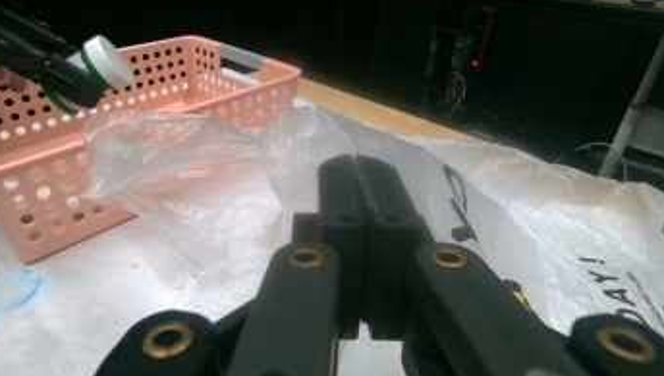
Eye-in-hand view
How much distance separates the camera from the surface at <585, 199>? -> 33.8 centimeters
